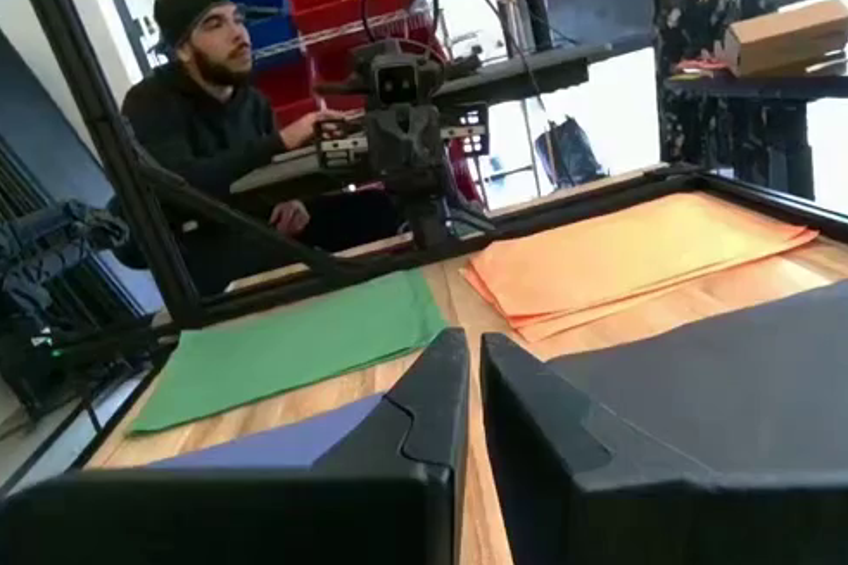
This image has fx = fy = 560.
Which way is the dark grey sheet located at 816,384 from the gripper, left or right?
right
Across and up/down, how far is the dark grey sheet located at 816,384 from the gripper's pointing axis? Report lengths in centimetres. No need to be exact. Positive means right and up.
23, -13
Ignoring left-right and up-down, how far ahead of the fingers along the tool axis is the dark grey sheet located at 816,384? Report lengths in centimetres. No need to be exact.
20
